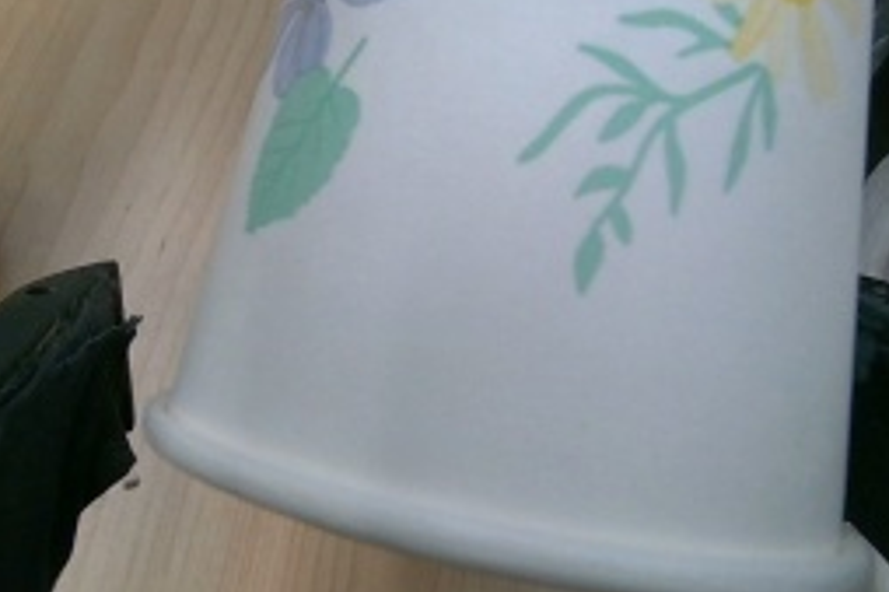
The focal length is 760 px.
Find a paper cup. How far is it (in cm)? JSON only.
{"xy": [516, 362], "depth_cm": 6.1}
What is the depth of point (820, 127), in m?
0.066
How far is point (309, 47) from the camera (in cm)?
7.1
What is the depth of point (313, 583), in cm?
19.0
